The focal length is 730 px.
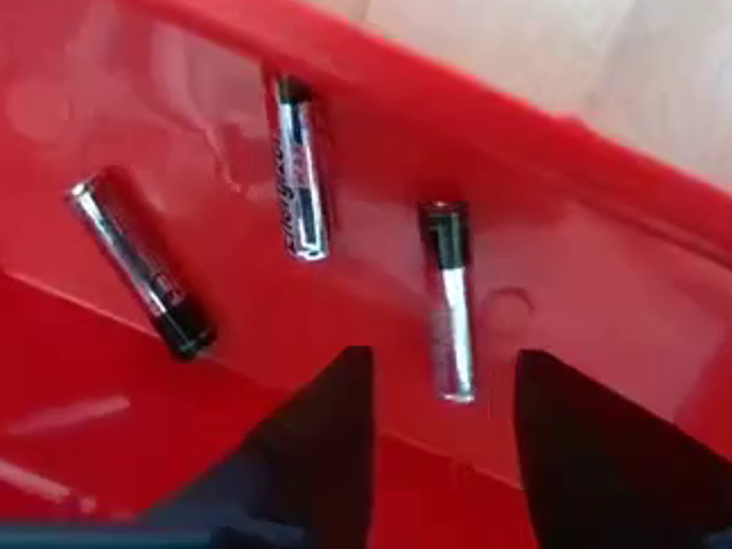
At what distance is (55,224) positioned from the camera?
0.510ft

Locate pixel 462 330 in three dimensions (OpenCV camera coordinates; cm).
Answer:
(2.0, 1.2, 15.2)

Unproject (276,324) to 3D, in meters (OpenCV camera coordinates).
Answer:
(-0.020, 0.011, 0.160)

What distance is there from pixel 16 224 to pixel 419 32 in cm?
9.4

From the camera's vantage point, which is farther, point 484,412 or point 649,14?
point 484,412

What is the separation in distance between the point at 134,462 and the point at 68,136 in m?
0.068

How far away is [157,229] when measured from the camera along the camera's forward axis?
15.4 cm

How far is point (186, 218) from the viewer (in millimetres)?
153

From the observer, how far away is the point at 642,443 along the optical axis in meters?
0.074

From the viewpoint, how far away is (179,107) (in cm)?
14.5

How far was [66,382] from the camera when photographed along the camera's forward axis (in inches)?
5.46

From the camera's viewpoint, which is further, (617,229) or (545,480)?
(617,229)

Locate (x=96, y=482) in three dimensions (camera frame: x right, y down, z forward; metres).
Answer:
(-0.045, 0.035, 0.122)

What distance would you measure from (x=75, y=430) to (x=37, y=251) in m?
0.048

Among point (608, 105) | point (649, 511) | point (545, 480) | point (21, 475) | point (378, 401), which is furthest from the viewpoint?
point (378, 401)

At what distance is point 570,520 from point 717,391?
0.096 m

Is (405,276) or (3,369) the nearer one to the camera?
(3,369)

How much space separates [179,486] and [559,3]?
0.111 meters

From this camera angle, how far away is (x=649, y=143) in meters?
0.142

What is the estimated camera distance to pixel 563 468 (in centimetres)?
8.2

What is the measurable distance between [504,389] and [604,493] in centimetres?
9.1

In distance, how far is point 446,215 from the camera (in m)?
0.144

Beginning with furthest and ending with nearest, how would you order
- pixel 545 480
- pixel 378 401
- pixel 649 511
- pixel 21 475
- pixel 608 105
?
pixel 378 401, pixel 608 105, pixel 21 475, pixel 545 480, pixel 649 511
